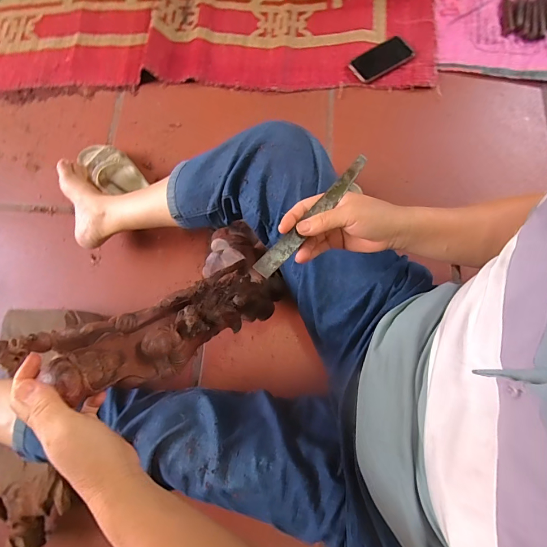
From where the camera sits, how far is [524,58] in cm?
75.1

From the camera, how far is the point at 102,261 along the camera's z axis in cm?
66.6

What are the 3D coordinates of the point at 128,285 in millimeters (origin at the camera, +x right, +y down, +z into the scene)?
(-302, 25, 659)

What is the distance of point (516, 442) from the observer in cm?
19.1

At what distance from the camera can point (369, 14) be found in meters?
0.796

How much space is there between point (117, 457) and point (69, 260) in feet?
1.780

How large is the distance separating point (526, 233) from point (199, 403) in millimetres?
422

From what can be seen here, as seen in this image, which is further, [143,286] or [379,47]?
[379,47]

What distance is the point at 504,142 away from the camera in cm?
70.7

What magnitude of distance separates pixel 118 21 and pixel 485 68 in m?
0.917

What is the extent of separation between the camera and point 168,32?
786 mm

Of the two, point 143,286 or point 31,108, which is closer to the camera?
point 143,286

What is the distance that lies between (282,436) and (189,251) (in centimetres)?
41.1

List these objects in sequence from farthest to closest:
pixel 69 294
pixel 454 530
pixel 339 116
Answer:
pixel 339 116, pixel 69 294, pixel 454 530

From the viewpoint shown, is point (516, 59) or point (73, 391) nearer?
point (73, 391)

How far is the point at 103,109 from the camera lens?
754mm

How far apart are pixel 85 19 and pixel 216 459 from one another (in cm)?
105.7

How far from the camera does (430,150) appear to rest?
71.8 centimetres

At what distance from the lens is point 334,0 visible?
0.817 m

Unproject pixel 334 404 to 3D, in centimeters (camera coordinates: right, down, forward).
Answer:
(8.4, 18.1, 43.9)

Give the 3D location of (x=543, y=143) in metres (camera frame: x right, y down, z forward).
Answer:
(0.595, -0.286, 0.696)

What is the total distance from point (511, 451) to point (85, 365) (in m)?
0.342

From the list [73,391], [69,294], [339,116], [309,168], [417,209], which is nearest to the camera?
[73,391]
